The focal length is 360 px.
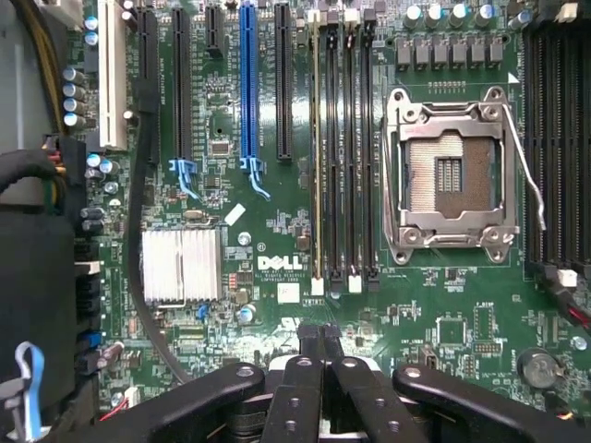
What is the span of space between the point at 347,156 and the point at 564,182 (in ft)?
0.412

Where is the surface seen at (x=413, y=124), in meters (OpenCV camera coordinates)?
(0.069, -0.059, 0.210)

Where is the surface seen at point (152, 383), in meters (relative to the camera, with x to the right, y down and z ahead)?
(-0.089, 0.099, 0.226)

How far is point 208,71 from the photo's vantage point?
22.1cm

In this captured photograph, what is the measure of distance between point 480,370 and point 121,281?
0.740ft

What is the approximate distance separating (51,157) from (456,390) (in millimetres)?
197

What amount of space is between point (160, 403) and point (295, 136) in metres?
0.168

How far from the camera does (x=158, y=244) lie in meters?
0.216

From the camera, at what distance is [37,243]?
17.5 centimetres

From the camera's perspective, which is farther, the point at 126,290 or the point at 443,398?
the point at 126,290

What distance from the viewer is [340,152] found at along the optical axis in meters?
0.215

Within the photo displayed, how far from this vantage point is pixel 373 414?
7.9cm

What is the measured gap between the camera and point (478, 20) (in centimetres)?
20.8

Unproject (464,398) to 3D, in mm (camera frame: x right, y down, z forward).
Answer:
(41, 42, 88)

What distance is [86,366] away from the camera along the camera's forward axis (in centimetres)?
21.3

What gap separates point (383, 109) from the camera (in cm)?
21.4

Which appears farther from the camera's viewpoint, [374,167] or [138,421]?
[374,167]

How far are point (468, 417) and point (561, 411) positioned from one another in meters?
0.176

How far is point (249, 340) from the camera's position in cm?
22.1

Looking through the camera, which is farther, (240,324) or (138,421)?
(240,324)

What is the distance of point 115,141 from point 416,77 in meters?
0.180
